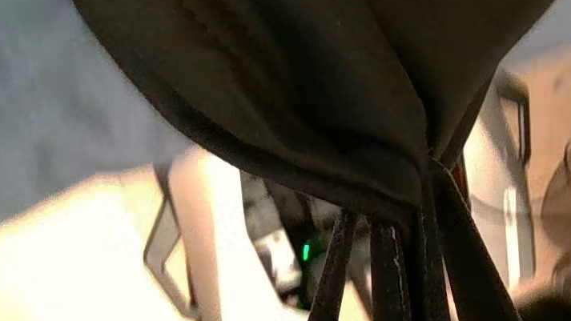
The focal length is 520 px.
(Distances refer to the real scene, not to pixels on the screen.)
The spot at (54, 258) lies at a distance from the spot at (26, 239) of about 53 mm.
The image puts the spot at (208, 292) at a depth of 728 mm.
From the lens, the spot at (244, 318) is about 749 mm away.
